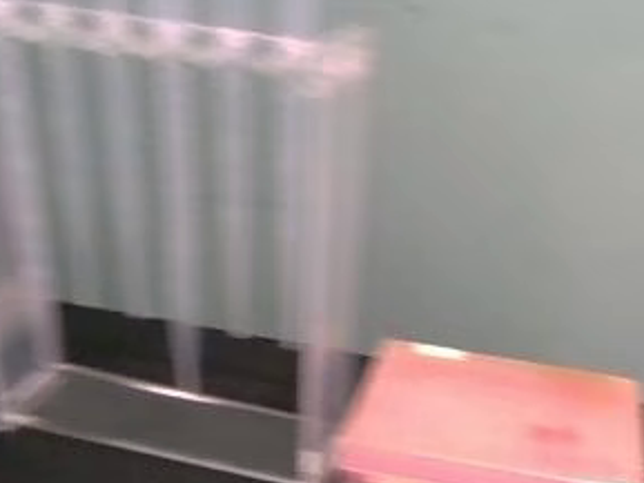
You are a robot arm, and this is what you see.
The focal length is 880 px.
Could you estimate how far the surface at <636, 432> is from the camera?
34.1 cm
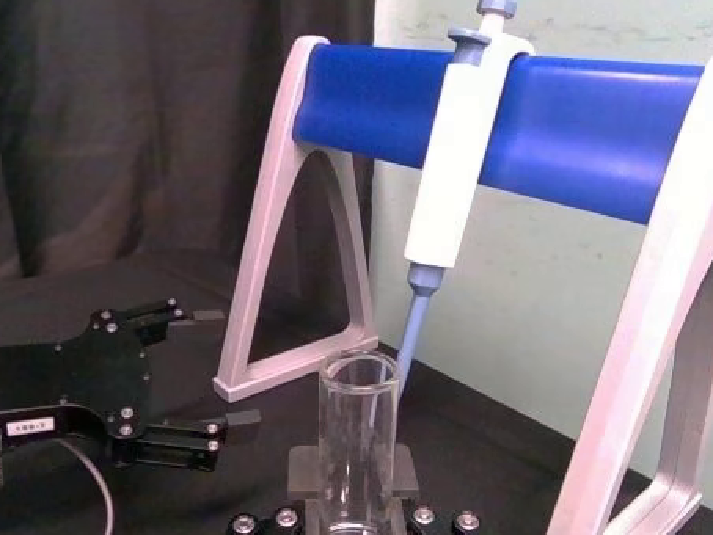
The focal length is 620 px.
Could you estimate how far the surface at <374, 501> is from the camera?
14.5 cm
